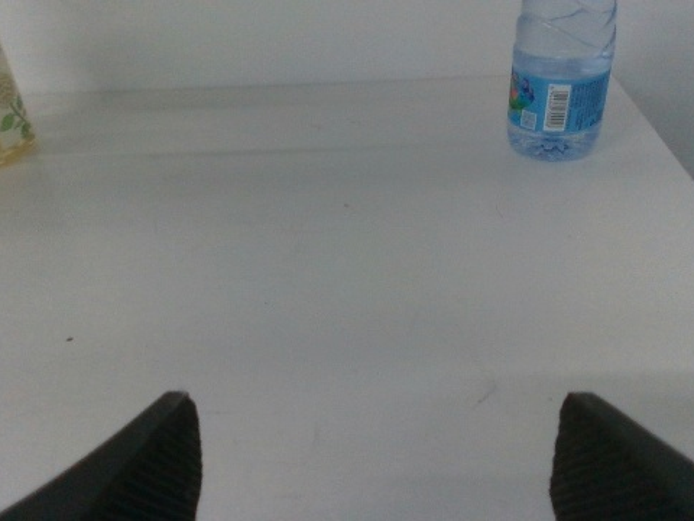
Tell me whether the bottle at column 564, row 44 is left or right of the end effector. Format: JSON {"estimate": "right"}
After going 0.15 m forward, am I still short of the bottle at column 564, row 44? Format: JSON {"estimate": true}
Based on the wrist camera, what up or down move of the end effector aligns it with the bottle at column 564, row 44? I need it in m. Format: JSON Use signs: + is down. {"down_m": -0.054}
